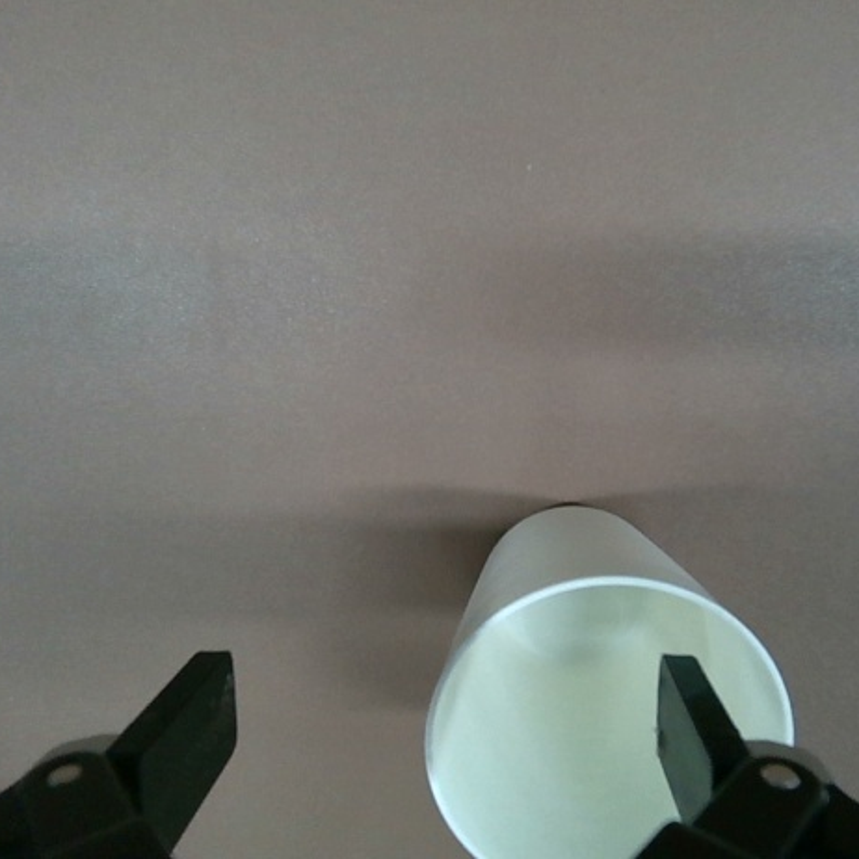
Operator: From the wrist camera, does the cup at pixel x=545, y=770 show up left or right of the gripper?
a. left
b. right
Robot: b
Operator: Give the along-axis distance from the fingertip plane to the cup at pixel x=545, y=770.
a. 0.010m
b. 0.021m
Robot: b
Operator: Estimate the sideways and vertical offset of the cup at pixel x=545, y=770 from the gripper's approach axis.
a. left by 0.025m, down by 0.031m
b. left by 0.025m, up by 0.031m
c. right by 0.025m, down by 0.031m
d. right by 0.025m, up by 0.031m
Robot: c
